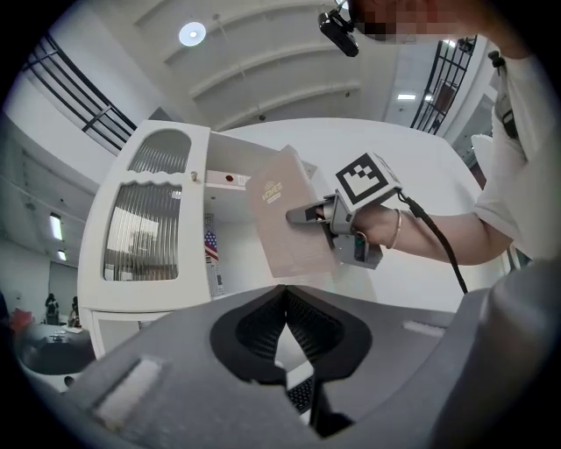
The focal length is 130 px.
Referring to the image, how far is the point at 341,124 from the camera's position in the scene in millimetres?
1315

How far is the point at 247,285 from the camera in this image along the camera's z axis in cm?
53.9

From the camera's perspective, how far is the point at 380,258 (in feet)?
0.623

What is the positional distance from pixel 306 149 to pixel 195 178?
1101mm

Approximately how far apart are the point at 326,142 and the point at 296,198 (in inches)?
48.36

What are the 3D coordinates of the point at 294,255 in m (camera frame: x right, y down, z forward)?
(0.025, 0.070, 0.278)

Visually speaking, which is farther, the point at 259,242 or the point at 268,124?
the point at 268,124

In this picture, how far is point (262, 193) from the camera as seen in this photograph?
0.324m

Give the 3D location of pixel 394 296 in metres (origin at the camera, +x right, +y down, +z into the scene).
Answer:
(0.590, 0.390, 0.517)

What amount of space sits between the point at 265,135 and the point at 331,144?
2.642 feet

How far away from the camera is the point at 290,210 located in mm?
257

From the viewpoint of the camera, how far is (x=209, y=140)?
0.505 meters

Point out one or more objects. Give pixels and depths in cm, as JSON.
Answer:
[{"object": "book", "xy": [285, 223], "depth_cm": 28.6}]

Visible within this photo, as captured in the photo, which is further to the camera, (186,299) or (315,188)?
(315,188)

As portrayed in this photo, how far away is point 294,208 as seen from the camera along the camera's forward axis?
26.9 cm

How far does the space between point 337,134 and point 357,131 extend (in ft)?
0.820

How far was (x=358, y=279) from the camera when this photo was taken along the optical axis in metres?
0.636

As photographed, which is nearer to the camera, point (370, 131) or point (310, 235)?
point (310, 235)
